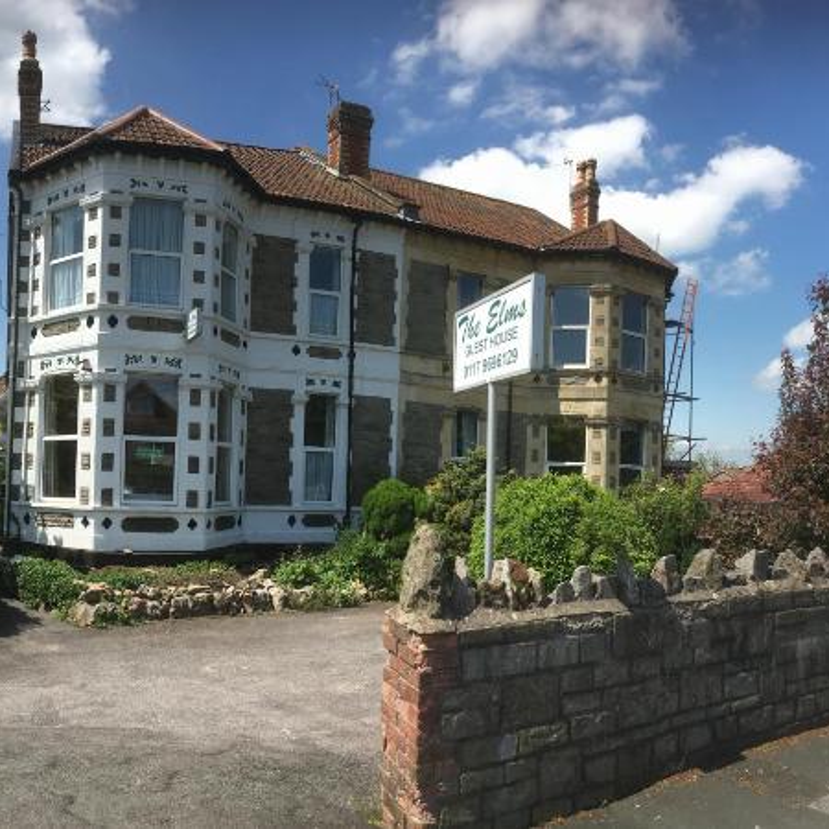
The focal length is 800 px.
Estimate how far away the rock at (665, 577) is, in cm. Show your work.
Edge pixels: (666, 555), (666, 595)
Physical span ≈ 28.6 cm
Span in the image = 595 - 555 = 40 px
Distance from the camera = focal length * physical span / span in the image = 800 * 28.6 / 40 = 572.0 cm
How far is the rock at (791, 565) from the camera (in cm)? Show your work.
Edge pixels: (771, 567), (805, 567)
Physical span ≈ 28.4 cm
Span in the image = 805 - 771 = 34 px
Distance from the camera = focal length * physical span / span in the image = 800 * 28.4 / 34 = 668.2 cm
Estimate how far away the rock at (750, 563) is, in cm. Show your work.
Edge pixels: (735, 565), (771, 565)
Physical span ≈ 28.1 cm
Span in the image = 771 - 735 = 36 px
Distance from the camera = focal length * physical span / span in the image = 800 * 28.1 / 36 = 624.4 cm
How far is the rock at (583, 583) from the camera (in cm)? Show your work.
Edge pixels: (581, 565), (582, 600)
Physical span ≈ 22.7 cm
Span in the image = sqrt((582 - 581)^2 + (600 - 565)^2) = 35 px
Distance from the camera = focal length * physical span / span in the image = 800 * 22.7 / 35 = 518.9 cm
